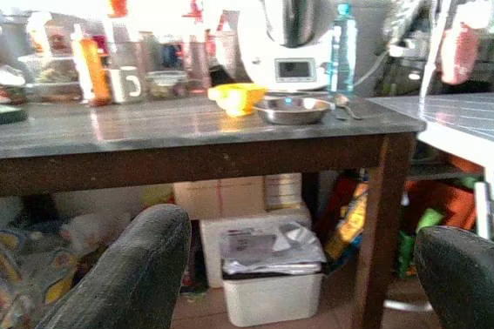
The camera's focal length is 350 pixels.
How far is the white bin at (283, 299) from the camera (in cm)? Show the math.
Real span ≈ 29.9 cm
Edge pixels: (226, 304), (320, 297)
Span in pixels = √((320 − 226)² + (304 − 297)²) = 94 px
Distance from the camera = focal length × real span ÷ span in pixels = 350 × 29.9 ÷ 94 = 111.3 cm
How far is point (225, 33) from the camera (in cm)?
111.6
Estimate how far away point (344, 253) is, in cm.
125.2
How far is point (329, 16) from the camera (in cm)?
106.0
